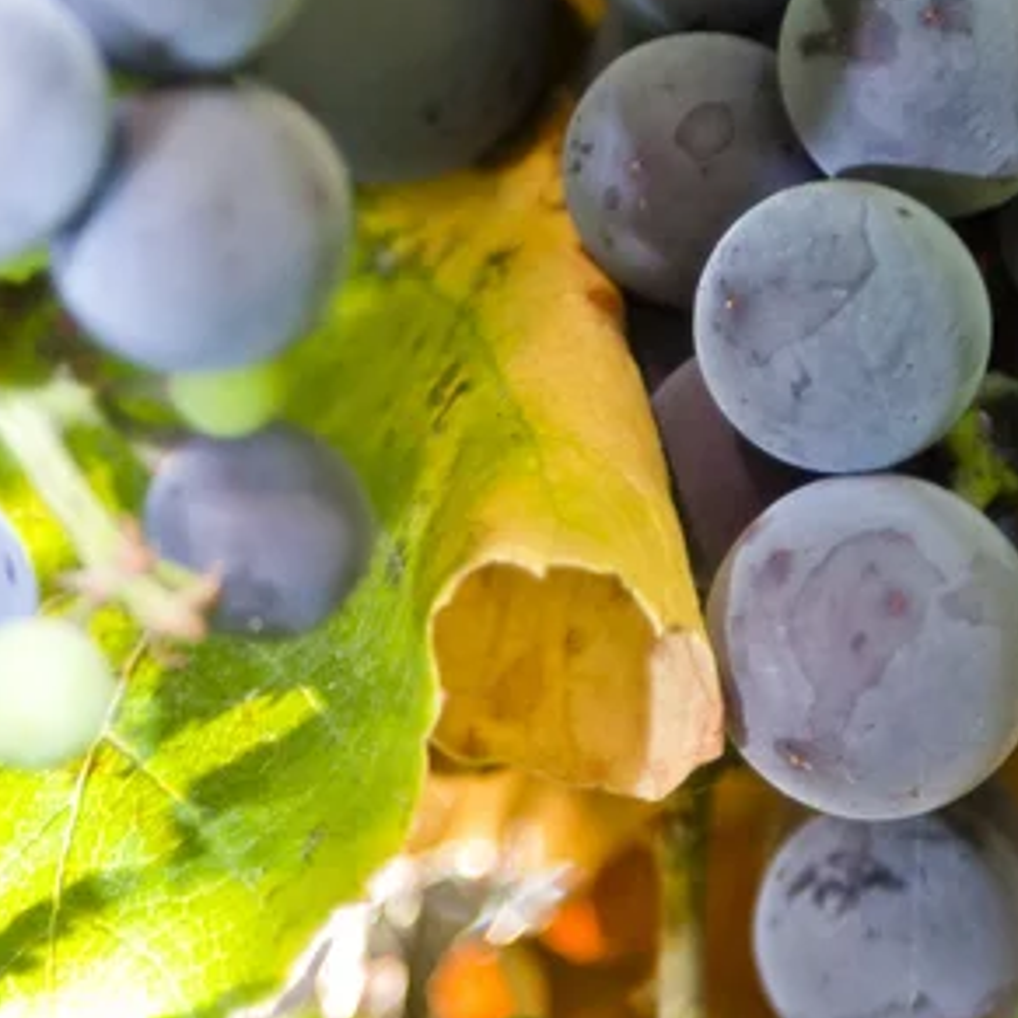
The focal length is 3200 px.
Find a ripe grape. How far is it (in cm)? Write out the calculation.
Pixel: (876, 645)
Edge pixels: (820, 481), (932, 809)
Size in pixels = sqrt((932 - 820)**2 + (809 - 481)**2) = 347 px
Real size ~ 1.7 cm
Distance = focal length * real size / size in pixels = 3200 * 1.7 / 347 = 15.7 cm
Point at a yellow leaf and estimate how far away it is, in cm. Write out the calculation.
Pixel: (522, 484)
Edge pixels: (425, 190), (627, 792)
Size in pixels = sqrt((627 - 425)**2 + (792 - 190)**2) = 635 px
Real size ~ 3.2 cm
Distance = focal length * real size / size in pixels = 3200 * 3.2 / 635 = 16.1 cm
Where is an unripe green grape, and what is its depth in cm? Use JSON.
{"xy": [36, 694], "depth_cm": 13.2}
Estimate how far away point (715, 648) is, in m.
0.16
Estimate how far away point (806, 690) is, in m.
0.15
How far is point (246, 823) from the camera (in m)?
0.15
